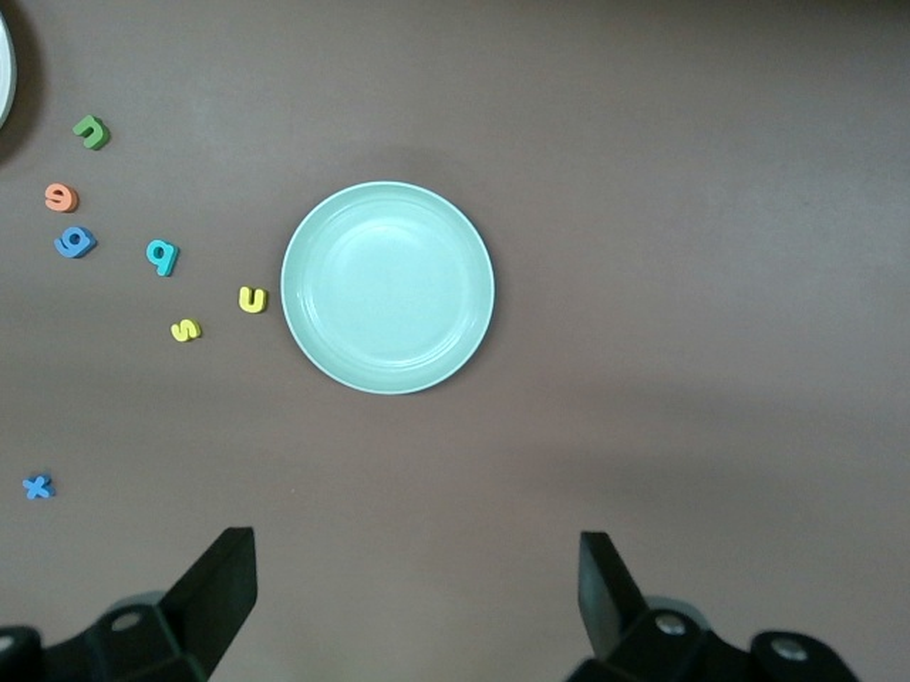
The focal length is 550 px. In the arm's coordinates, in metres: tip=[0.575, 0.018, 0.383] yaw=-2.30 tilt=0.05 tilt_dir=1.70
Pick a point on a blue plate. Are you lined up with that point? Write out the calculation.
Blue plate: at (387, 270)
Where the gripper would land: (456, 346)
Gap right in the picture ≈ -0.065 m
Gap up in the picture ≈ 0.072 m
Picture right, in the arm's axes = (cos(yaw), sin(yaw)) = (cos(-2.30), sin(-2.30)) = (-0.666, -0.746)
Picture up, in the arm's axes = (-sin(yaw), cos(yaw)) = (0.746, -0.666)
Move = gap right × picture right + gap up × picture up = -0.065 × (-0.666, -0.746) + 0.072 × (0.746, -0.666) = (0.097, 0.001) m
New position = tip + move = (0.575, 0.018) + (0.097, 0.001) = (0.672, 0.019) m
Length of the move = √(0.097² + 0.001²) = 0.097 m
Lined up (within 0.02 m)? 0.097 ≥ 0.02, so no
